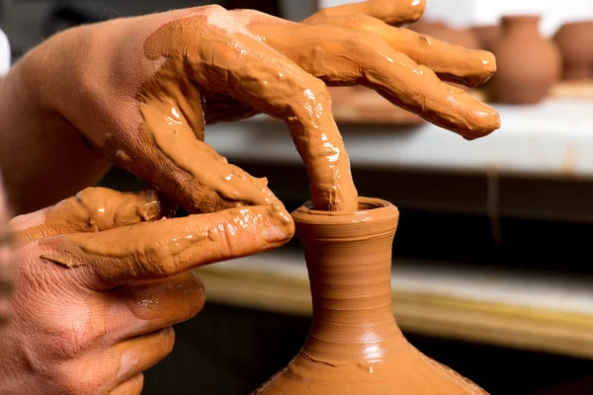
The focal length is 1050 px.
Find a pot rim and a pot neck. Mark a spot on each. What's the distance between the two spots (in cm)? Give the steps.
Pot rim: pixel (348, 216), depth: about 39.0 cm
Pot neck: pixel (350, 285), depth: about 39.9 cm
Gap across the image: about 2.6 cm
Depth gap = 39.9 - 39.0 = 0.9 cm
Distance = sqrt(gap across the image^2 + depth gap^2) = sqrt(2.6^2 + 0.9^2) = 2.8 cm
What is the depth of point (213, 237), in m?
0.364
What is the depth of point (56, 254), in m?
0.384
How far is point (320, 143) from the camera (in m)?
0.389
